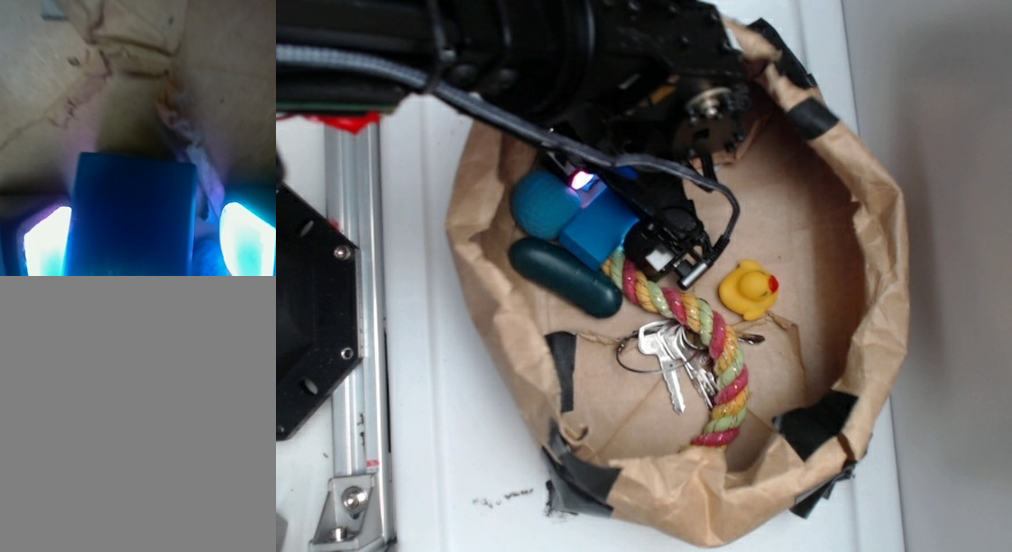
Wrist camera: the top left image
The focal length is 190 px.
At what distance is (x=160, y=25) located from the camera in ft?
0.200

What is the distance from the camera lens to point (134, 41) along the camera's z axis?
0.063 meters

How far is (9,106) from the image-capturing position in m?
0.071

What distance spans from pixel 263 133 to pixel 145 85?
0.051 meters

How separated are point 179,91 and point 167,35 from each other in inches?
0.75

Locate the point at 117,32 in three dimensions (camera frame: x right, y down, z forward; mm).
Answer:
(-7, -35, 63)

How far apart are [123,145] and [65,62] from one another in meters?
0.037

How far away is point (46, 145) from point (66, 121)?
0.51 inches

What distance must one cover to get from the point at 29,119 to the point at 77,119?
19 millimetres

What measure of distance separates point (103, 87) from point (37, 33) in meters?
0.029

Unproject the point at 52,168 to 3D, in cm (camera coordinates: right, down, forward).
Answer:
(-3.5, 1.2, 7.8)

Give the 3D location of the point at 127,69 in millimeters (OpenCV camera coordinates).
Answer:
(-4, -24, 68)

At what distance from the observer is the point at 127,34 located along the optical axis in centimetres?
6.3

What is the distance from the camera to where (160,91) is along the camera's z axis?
69 mm

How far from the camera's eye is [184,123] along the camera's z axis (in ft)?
0.234

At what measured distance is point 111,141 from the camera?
0.076 metres

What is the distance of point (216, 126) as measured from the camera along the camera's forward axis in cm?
7.2

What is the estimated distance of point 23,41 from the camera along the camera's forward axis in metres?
0.064
